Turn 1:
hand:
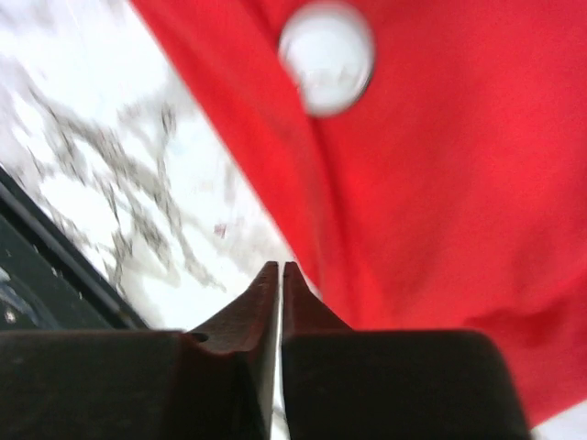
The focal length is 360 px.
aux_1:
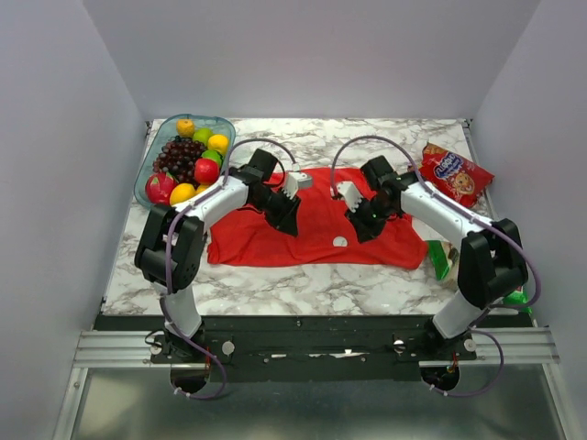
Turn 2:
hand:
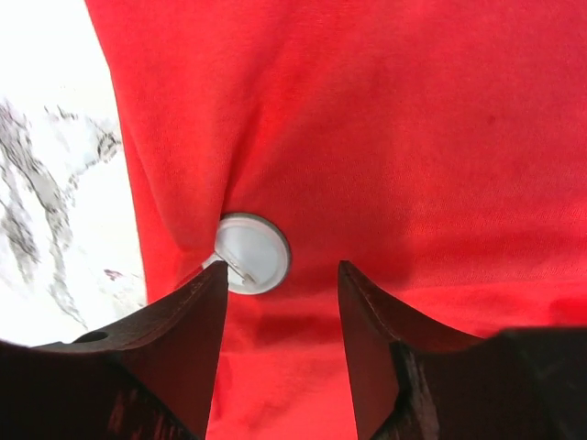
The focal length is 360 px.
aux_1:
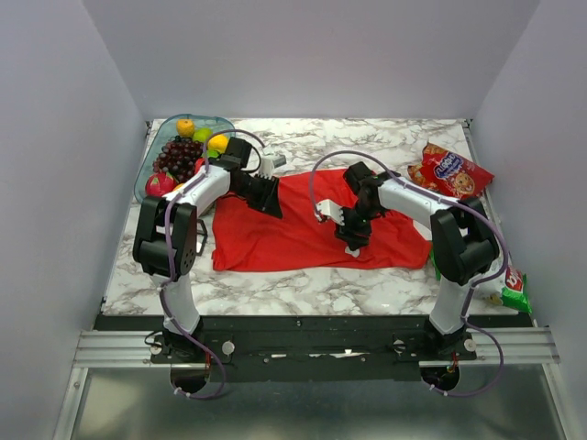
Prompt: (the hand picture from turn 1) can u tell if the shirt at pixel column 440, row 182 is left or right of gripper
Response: Right.

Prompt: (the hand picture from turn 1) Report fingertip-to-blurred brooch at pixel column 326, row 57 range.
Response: 0.092 metres.

